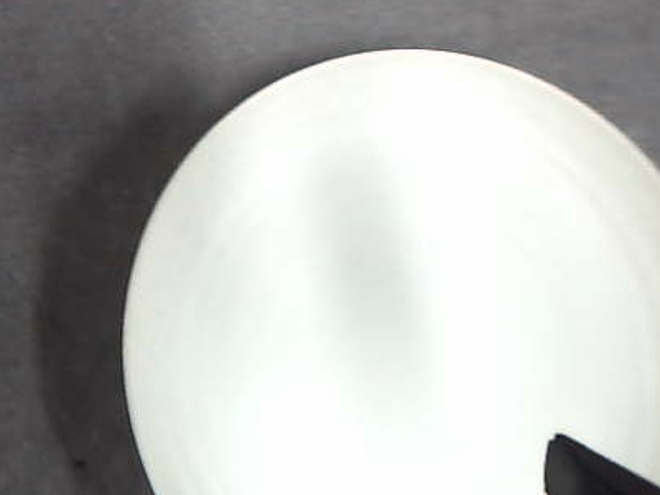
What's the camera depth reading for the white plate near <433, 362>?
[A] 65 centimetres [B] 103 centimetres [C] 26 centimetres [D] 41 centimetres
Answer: C
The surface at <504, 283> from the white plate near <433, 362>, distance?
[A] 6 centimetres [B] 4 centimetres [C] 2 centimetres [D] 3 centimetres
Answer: B
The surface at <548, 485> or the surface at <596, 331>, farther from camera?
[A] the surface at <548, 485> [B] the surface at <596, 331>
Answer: B
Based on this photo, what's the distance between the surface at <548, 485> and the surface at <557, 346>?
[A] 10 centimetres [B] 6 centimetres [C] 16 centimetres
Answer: C
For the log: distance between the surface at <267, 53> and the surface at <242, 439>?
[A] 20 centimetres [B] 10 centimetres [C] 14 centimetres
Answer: C
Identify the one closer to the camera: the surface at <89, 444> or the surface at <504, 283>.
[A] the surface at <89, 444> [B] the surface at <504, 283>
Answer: A
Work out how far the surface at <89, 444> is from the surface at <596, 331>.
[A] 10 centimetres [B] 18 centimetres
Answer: B
